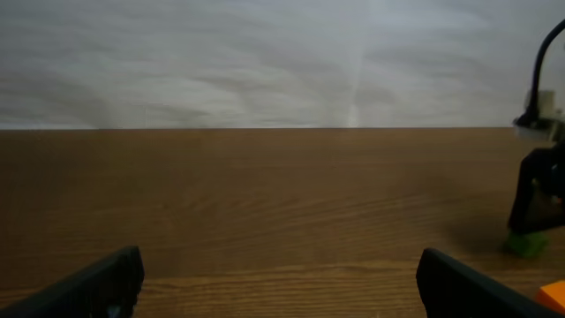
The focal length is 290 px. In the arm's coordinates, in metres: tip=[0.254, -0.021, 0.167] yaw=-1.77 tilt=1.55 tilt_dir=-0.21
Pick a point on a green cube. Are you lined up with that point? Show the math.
Green cube: at (527, 245)
Where the gripper would land, going straight down: below the image
Offset right in the image ≈ 0.296 m
Offset up in the image ≈ 0.198 m
Image right, in the arm's axes = (cos(yaw), sin(yaw)) = (cos(-1.77), sin(-1.77)) = (-0.198, -0.980)
Image up, in the arm's axes = (-sin(yaw), cos(yaw)) = (0.980, -0.198)
Move = offset right × image right + offset up × image up = 0.296 × (-0.198, -0.980) + 0.198 × (0.980, -0.198) = (0.135, -0.329) m
Goal = tip + move = (0.254, -0.021) + (0.135, -0.329) = (0.389, -0.350) m
Distance to move = √(0.135² + (-0.329)²) = 0.356 m
Lined up (within 0.02 m)? 0.356 ≥ 0.02, so no
